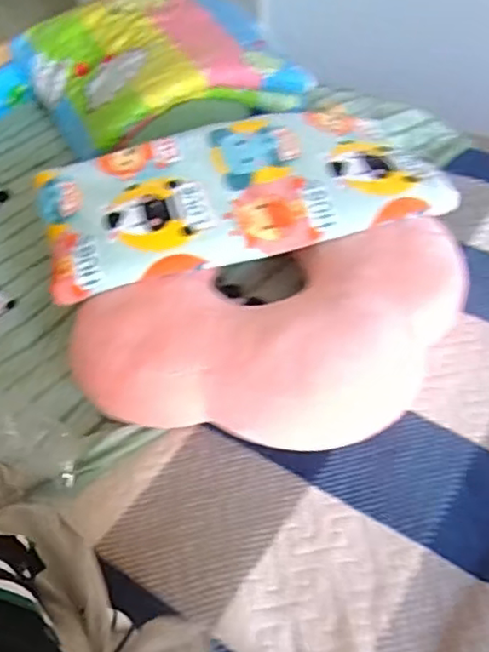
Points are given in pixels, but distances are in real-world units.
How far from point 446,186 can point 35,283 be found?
0.618 m

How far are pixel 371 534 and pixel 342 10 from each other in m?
2.054

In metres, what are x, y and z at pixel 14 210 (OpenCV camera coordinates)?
(-0.412, -0.206, 1.152)

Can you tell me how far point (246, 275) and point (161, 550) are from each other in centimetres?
42.4

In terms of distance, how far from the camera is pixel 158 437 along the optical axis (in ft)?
2.473

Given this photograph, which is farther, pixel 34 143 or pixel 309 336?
pixel 34 143

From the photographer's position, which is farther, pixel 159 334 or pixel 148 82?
pixel 148 82

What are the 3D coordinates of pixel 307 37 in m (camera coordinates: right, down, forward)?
(0.223, -1.013, 2.268)

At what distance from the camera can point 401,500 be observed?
2.176ft

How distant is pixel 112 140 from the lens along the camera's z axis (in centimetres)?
107.1

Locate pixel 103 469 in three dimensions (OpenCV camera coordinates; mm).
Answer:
(-160, 163, 724)

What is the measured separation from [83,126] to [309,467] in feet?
2.633

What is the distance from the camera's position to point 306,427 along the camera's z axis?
69.7 cm

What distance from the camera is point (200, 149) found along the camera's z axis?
0.911m

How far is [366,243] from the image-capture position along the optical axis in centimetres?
84.6

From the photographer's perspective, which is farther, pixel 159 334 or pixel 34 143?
pixel 34 143

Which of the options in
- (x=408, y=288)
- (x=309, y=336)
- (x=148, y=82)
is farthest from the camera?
(x=148, y=82)

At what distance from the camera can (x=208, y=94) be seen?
109.6cm

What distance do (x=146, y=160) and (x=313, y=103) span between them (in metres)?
0.478

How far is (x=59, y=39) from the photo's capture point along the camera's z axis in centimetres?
130.2

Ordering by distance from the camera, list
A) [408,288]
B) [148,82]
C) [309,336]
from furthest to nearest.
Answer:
[148,82] → [408,288] → [309,336]

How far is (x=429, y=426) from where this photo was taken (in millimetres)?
727

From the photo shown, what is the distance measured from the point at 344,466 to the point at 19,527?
0.340m
